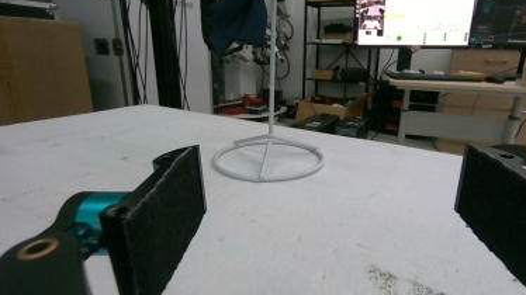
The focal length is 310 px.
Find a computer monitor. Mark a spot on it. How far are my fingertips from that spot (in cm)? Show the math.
Where the fingertips would meet: pixel (322, 166), depth: about 11.2 cm
Computer monitor: pixel (411, 11), depth: about 158.7 cm
Forward = object depth - fingertip depth = 158.7 - 11.2 = 147.5 cm
Right of the fingertips: about 58.1 cm
Down from the fingertips: about -71.9 cm
Total distance = sqrt(forward^2 + right^2 + down^2) = sqrt(147.5^2 + 58.1^2 + (-71.9)^2) = 174.1 cm
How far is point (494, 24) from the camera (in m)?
1.54
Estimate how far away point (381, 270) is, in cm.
19.7
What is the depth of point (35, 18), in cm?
163.0
